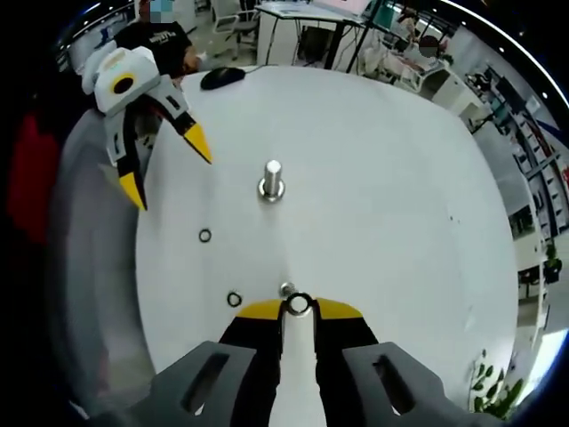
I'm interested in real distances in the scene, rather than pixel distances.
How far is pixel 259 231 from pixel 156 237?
14.9 cm

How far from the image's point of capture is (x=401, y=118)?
384 mm

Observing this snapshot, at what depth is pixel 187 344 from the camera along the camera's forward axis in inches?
6.97

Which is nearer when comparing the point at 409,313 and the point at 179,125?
the point at 179,125

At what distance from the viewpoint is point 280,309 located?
9.2 centimetres

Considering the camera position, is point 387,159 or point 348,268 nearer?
point 348,268

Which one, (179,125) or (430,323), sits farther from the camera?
(430,323)

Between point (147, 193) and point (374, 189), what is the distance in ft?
1.213

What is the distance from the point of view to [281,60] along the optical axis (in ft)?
4.687

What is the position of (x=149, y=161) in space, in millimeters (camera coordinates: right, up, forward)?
(-246, 99, 252)

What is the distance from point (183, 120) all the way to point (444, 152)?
1.949 feet

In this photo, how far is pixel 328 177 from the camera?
11.13 inches

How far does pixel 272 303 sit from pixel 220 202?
184 mm

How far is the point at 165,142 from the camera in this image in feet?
0.880

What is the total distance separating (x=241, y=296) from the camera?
211 mm

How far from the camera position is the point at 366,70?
4.614ft

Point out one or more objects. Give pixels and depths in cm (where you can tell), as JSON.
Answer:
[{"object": "black mouse", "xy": [223, 76], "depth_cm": 31.9}, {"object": "large upright bolt", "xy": [271, 180], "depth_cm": 20.9}, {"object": "washer", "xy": [297, 303]}]

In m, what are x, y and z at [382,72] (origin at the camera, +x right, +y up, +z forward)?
(0.983, 1.559, 1.390)
